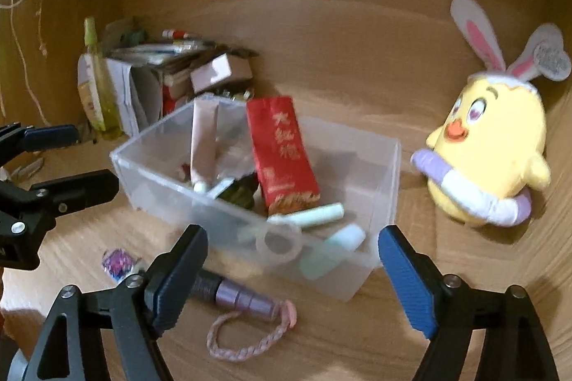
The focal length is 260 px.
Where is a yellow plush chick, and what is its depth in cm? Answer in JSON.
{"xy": [492, 137], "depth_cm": 18.9}
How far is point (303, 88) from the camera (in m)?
0.395
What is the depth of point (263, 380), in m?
0.132
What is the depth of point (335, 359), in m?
0.148
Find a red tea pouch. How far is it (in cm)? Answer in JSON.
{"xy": [285, 175], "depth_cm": 25.9}
